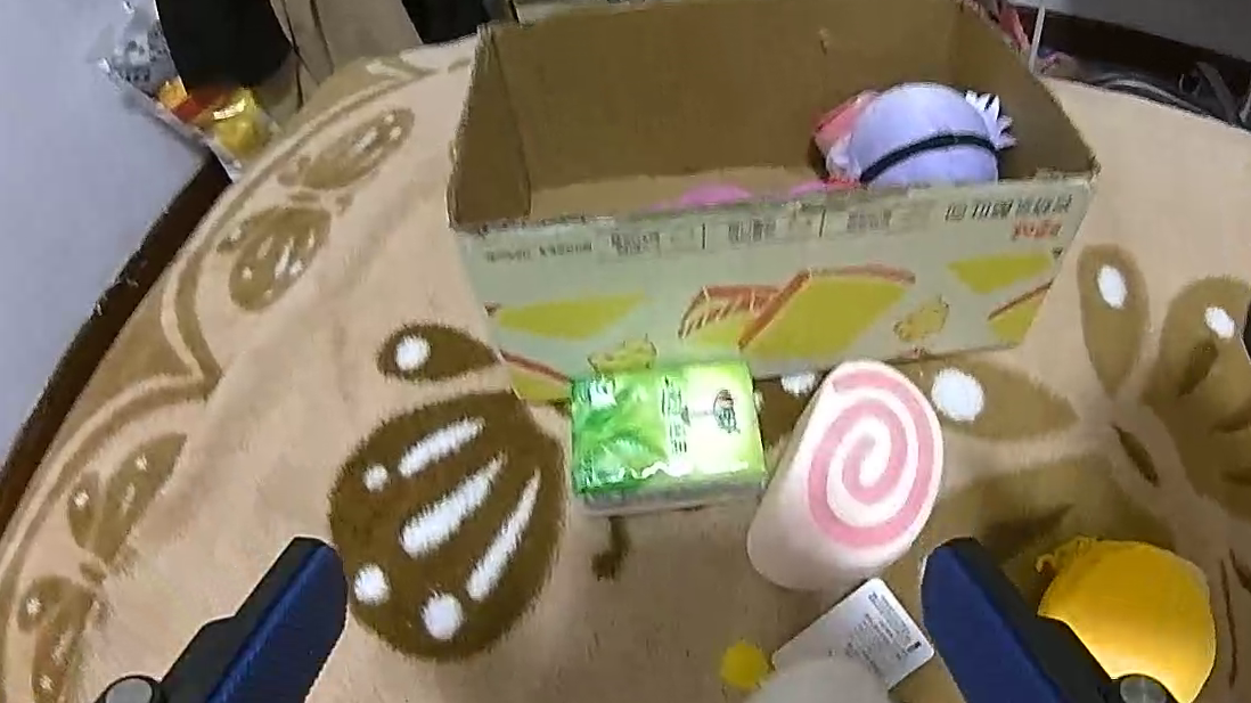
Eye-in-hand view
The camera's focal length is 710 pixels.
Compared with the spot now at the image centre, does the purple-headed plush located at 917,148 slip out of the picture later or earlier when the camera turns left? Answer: Earlier
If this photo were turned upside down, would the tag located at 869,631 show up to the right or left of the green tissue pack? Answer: Left
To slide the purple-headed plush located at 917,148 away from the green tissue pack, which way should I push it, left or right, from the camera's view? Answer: Right
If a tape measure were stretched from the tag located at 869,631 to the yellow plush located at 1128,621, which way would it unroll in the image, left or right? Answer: Right
